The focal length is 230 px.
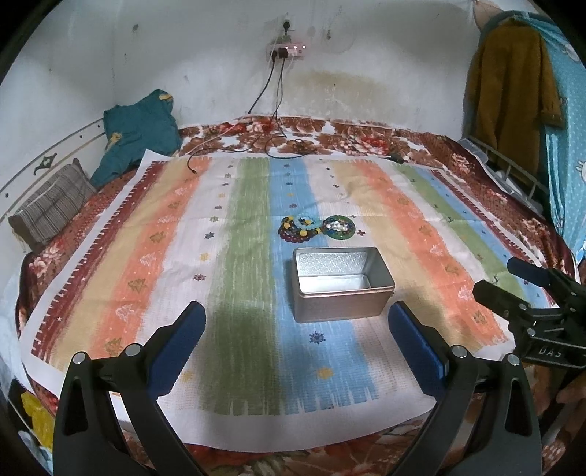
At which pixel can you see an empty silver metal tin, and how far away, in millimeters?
[342,284], 377 millimeters

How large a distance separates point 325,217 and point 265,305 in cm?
27.0

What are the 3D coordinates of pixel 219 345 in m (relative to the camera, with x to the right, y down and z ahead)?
(-0.106, 0.141, 0.271)

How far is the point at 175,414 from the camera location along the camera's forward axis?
18.3cm

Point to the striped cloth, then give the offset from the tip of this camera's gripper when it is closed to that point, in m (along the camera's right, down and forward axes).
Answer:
[146,256], offset (-0.309, -0.004, 0.256)

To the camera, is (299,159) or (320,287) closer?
(320,287)

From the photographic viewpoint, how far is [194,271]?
0.369 m

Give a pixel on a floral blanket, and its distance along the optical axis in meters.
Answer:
[366, 137], 0.966 meters

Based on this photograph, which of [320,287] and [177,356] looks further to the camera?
[320,287]

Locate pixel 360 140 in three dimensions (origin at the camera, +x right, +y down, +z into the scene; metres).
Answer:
(0.297, -0.476, 0.955)

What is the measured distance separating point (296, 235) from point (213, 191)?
29.3cm

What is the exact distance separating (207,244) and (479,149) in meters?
1.477

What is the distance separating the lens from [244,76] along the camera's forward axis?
852 mm

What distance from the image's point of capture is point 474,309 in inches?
12.84

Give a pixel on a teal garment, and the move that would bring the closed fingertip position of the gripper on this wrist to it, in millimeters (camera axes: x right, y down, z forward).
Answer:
[138,136], offset (-659, -475, 560)

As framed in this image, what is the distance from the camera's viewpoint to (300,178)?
67.4 centimetres

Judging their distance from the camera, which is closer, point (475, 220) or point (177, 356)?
point (177, 356)

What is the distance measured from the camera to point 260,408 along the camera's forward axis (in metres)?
0.204

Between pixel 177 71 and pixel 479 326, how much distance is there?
1461 millimetres

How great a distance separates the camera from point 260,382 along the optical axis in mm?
234

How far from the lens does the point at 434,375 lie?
5.9 cm

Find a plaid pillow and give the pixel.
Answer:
(51, 205)
